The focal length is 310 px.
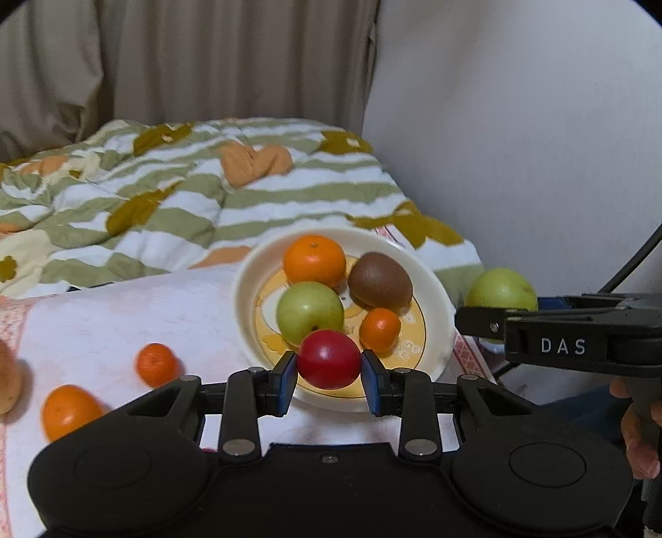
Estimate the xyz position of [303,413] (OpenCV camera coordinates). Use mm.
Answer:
(-22, 98, 229)

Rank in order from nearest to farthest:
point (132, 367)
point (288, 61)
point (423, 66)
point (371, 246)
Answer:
point (132, 367) → point (371, 246) → point (423, 66) → point (288, 61)

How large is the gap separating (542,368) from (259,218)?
79.4cm

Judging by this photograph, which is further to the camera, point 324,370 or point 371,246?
point 371,246

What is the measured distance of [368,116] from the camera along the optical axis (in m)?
1.19

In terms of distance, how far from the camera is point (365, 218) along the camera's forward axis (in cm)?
70.2

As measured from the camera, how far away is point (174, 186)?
69.0cm

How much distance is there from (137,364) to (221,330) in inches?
3.33

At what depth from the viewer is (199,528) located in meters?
0.04

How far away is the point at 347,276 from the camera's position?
0.32 m

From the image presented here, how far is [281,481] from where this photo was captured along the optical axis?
0.05 metres

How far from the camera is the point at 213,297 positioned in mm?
287

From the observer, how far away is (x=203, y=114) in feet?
3.66

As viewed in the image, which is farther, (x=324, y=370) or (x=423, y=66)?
(x=423, y=66)

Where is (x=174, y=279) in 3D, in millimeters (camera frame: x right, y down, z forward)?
(-168, -10, 303)

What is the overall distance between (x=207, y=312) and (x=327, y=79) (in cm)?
132.0

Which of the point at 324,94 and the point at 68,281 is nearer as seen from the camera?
the point at 68,281

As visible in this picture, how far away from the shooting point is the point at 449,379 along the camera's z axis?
266 millimetres

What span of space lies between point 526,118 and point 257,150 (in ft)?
2.58

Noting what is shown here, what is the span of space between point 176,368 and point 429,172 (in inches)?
37.34

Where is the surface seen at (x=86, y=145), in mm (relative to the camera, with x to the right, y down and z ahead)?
(-905, -527, 783)

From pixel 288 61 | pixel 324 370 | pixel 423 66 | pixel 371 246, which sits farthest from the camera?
pixel 288 61

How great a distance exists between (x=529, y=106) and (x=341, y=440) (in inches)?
30.31
